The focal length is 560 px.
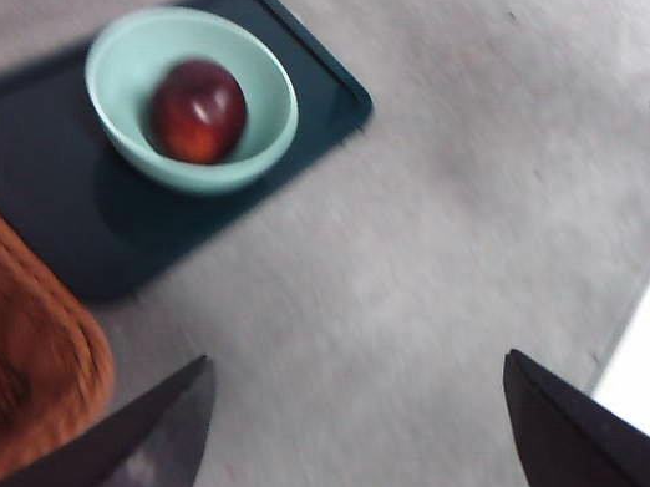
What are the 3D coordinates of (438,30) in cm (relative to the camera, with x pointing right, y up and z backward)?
(11.1, 20.7, -54.1)

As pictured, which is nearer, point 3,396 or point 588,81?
point 3,396

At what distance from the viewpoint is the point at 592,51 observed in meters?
0.606

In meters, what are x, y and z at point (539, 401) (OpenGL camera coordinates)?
(0.038, -0.028, -0.098)

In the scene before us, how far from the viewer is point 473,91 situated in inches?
20.39

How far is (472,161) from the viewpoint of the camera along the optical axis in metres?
0.478

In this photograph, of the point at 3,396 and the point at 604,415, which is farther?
the point at 3,396

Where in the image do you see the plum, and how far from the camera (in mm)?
(199, 108), 351 mm

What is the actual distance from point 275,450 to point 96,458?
0.261 meters

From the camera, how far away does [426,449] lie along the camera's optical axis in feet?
1.170

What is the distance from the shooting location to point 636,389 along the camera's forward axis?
42.5 centimetres

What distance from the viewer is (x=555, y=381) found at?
10.3 centimetres

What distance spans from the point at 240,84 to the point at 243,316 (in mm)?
164

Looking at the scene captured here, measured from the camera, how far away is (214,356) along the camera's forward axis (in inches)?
13.52

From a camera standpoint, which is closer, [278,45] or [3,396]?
[3,396]

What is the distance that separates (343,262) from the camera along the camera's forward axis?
0.397 m

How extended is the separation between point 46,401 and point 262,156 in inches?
6.74

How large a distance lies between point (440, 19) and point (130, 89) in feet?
1.043

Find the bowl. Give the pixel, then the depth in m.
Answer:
(267, 72), 0.388 m
